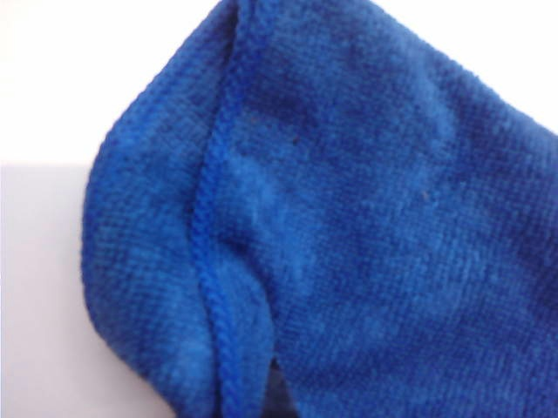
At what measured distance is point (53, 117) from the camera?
0.11m

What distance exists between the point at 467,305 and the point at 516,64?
3.14 inches

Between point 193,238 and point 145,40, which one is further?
point 145,40

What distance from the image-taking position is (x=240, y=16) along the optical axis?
0.316 feet

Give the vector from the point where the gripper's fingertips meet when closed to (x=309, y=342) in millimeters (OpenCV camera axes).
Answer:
(15, -4, 7)

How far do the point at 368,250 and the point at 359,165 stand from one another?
0.075 ft

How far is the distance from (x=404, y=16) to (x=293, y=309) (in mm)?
97

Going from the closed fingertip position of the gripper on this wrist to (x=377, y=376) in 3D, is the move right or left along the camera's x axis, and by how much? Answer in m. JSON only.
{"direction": "right", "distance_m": 0.033}

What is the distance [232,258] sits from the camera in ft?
0.32

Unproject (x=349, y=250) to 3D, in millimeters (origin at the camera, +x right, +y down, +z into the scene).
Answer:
(17, 11, 105)

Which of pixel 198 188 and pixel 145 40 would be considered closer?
pixel 198 188

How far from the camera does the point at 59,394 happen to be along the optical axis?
10.5 centimetres

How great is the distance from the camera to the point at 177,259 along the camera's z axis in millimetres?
91

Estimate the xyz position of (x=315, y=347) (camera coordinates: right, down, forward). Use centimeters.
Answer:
(0.7, 3.5, 10.2)

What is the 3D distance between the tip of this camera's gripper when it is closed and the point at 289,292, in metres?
0.02

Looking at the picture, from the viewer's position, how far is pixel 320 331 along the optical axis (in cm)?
10.2

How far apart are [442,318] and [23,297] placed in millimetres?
112

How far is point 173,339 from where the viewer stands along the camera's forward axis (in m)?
0.08

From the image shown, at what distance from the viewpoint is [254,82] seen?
100mm

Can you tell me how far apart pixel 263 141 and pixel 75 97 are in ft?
0.19

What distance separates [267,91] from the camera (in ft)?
0.33

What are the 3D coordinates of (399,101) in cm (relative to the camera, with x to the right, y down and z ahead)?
(2.9, -2.8, 10.3)

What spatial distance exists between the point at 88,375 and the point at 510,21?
165mm
